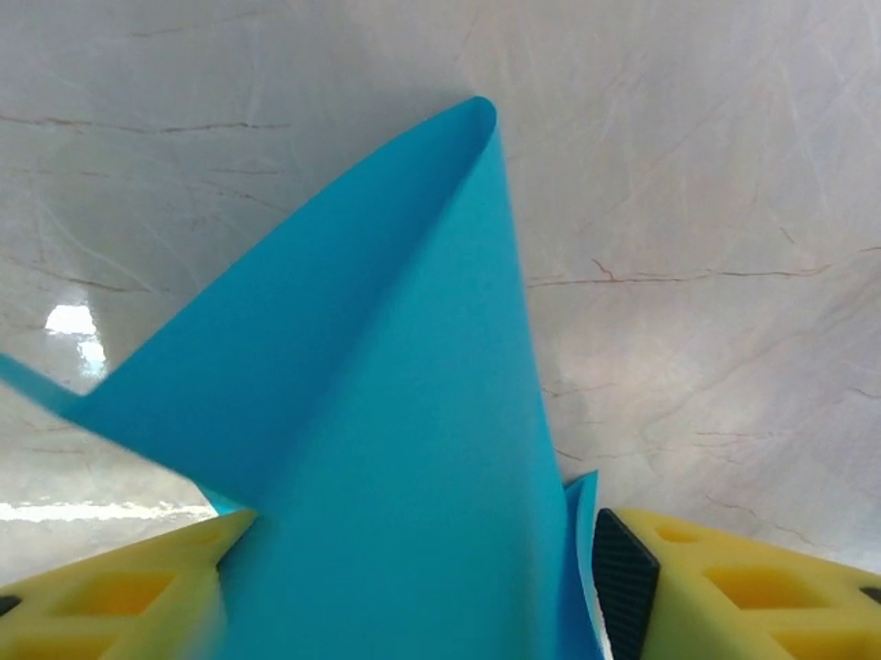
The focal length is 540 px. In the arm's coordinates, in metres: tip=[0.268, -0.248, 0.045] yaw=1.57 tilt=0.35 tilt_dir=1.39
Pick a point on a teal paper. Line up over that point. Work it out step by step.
Teal paper: pixel (344, 388)
Where the gripper would land: (408, 472)
Offset right in the image ≈ -0.010 m
Offset up in the image ≈ 0.020 m
Image right, in the arm's axes = (cos(yaw), sin(yaw)) = (cos(1.57), sin(1.57)) = (0.001, 1.000)
Image up, in the arm's axes = (-sin(yaw), cos(yaw)) = (-1.000, 0.001)
Move = offset right × image right + offset up × image up = -0.010 × (0.001, 1.000) + 0.020 × (-1.000, 0.001) = (-0.020, -0.010) m
Target = tip + move = (0.268, -0.248) + (-0.020, -0.010) = (0.248, -0.258) m
Length of the move = √((-0.020)² + (-0.010)²) = 0.022 m
Lined up before the move (within 0.02 m)? 0.022 ≥ 0.02, so no
